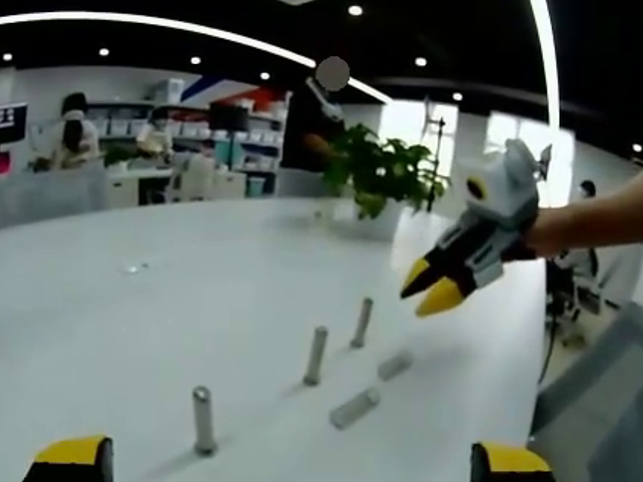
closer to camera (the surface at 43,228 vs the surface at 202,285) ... surface at 202,285
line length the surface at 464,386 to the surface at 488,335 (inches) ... 6.5
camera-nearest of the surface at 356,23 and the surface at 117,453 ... surface at 117,453
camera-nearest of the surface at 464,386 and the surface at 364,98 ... surface at 464,386
